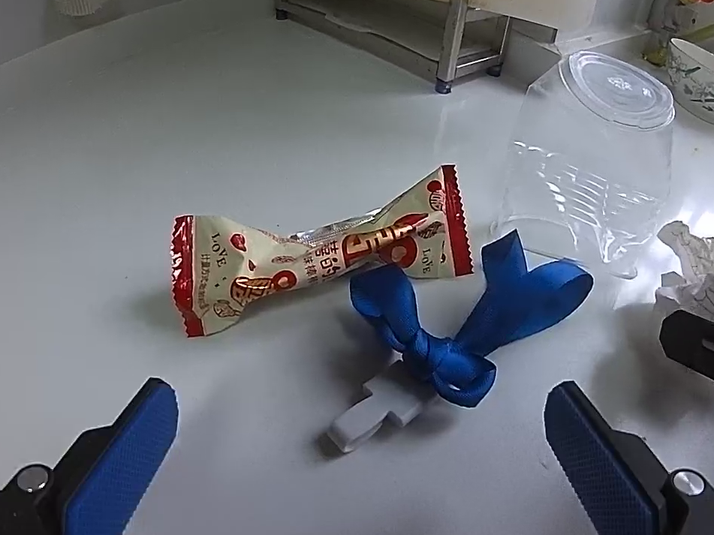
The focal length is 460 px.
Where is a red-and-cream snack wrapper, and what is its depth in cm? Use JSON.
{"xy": [317, 251], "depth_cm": 16.4}
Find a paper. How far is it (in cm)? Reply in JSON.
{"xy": [712, 281], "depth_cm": 14.9}
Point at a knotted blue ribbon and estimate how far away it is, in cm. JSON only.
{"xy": [438, 355], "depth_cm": 14.9}
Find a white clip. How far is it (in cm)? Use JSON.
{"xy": [374, 416], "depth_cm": 14.3}
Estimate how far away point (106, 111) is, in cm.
27.8
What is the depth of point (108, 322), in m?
0.17
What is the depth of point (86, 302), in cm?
17.1
